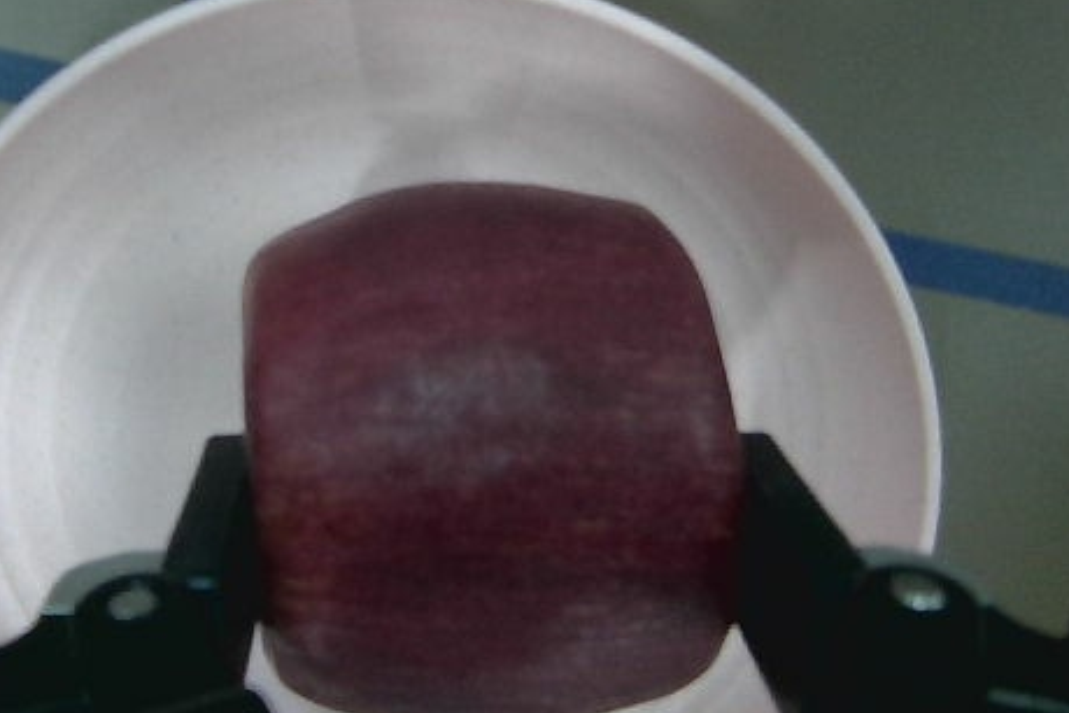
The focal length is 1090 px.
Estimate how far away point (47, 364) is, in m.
0.21
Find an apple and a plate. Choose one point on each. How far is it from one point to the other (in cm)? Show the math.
Apple: pixel (497, 455), depth ≈ 13.1 cm
Plate: pixel (57, 357), depth ≈ 21.1 cm
Gap across the image ≈ 7.9 cm
Depth gap = 21.1 - 13.1 = 8.0 cm
Straight-line distance = sqrt(gap across the image^2 + depth gap^2) = sqrt(7.9^2 + 8.0^2) = 11.2 cm
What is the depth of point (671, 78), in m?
0.18
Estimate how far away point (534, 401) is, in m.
0.13
